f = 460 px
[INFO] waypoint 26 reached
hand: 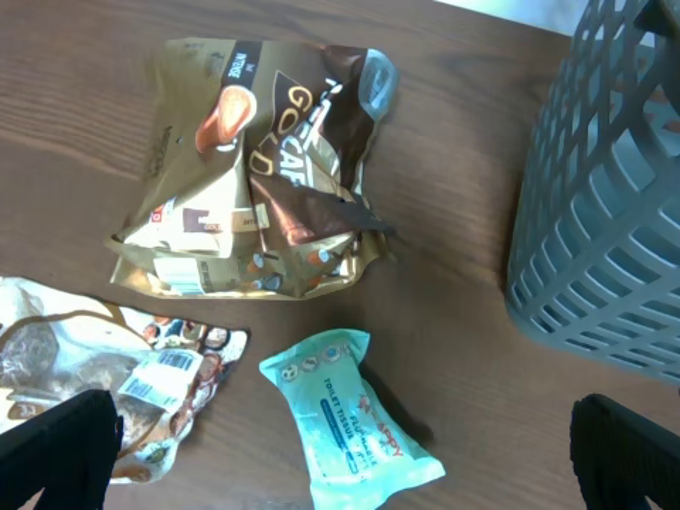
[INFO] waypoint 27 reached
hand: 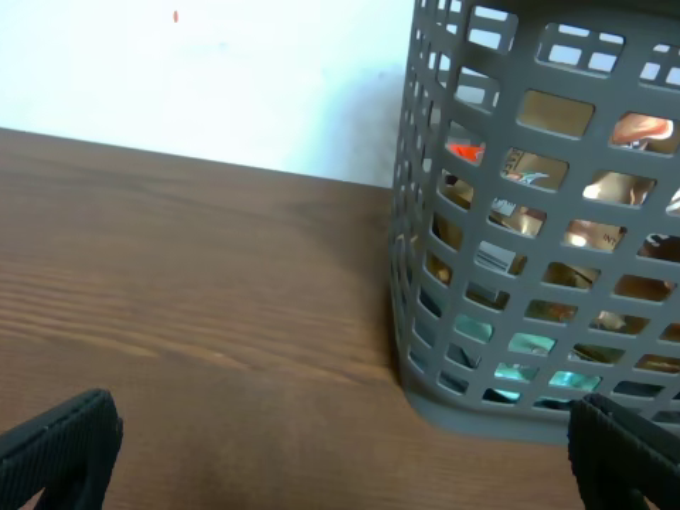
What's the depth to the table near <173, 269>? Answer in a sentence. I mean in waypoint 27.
The z-distance from the camera to the table near <173, 269> is 40.0 cm.
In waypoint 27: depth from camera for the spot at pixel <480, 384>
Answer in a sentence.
The distance from the camera to the spot at pixel <480, 384> comes out to 25.7 cm.
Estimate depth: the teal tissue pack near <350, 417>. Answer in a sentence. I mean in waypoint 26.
From where the picture was taken, the teal tissue pack near <350, 417> is about 28.8 cm away.
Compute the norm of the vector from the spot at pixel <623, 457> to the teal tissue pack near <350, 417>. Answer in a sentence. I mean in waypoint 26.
The teal tissue pack near <350, 417> lies at a distance from the spot at pixel <623, 457> of about 22.6 cm.
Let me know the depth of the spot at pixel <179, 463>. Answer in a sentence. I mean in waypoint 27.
The scene depth at the spot at pixel <179, 463> is 25.3 cm.
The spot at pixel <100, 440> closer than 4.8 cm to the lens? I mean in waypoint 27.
no
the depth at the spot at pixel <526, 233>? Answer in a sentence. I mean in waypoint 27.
The camera is separated from the spot at pixel <526, 233> by 20.1 cm.
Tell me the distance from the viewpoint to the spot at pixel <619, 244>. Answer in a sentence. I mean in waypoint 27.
From the lens, the spot at pixel <619, 244> is about 19.5 cm away.
